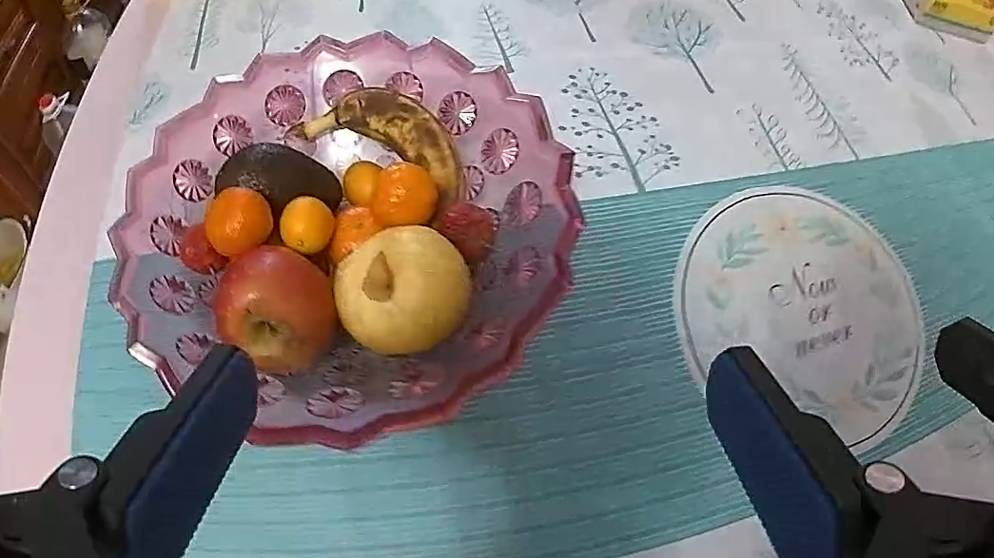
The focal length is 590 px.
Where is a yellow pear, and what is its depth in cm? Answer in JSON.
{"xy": [403, 290], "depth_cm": 28.4}
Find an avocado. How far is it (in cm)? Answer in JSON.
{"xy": [280, 176], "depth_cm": 34.2}
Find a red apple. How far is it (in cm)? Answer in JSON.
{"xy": [275, 309], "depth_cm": 27.3}
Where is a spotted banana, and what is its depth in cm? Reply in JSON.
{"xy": [413, 128], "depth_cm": 36.5}
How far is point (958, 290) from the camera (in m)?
0.343
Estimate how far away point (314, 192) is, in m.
0.354
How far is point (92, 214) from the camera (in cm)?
39.4
